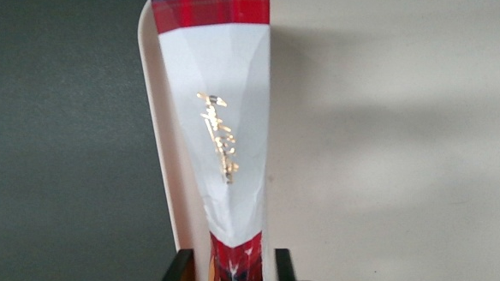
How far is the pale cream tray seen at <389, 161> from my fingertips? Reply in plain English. Straight-line range from the fingertips to the pale cream tray seen at <389, 161>: 12.7 cm.
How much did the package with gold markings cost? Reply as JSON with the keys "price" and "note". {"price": null, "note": "The price can't be told from the photo."}
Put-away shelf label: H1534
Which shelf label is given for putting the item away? The shelf label given is H1534.
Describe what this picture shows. A red and white package with shiny gold markings lies over the left part of a pale tray, which sits on a dark surface, with dark gripper tips at the bottom edge.
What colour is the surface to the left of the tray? Dark grey
